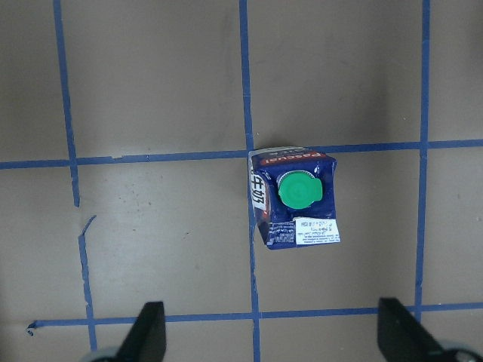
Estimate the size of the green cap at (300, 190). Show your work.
Actual size ≈ 3.6 cm
Opposite edges: (278, 190), (322, 190)
Size in the image = 322 − 278 = 44 px
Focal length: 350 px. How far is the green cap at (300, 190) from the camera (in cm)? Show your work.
Depth = focal length × actual size / size in the image = 350 × 3.6 / 44 = 28.6 cm
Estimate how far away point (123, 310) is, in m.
0.520
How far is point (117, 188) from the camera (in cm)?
49.3
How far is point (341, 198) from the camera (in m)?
0.493
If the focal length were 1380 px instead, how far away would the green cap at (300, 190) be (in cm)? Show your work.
Depth = focal length × actual size / size in the image = 1380 × 3.6 / 44 = 112.9 cm
